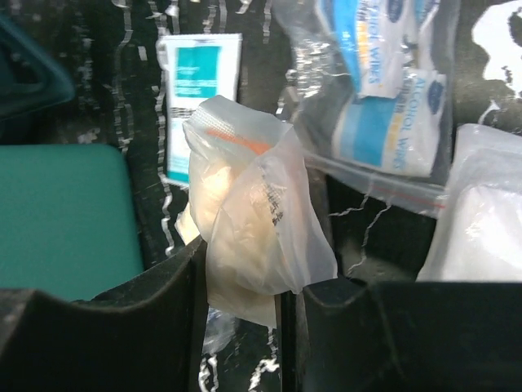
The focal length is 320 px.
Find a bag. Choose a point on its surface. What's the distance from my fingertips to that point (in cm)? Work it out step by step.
Where the fingertips would meet: at (244, 235), depth ≈ 14.9 cm
Bag: at (387, 151), depth ≈ 15.0 cm
Ahead = object depth − fingertip depth = 15.0 − 14.9 = 0.1 cm
Right of the fingertips ≈ 6.7 cm
Down from the fingertips ≈ -3.9 cm
Straight-line distance = √(ahead² + right² + down²) = √(0.1² + 6.7² + (-3.9)²) = 7.8 cm
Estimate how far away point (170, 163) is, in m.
0.239
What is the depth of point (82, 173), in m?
0.230
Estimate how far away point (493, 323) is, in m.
0.032
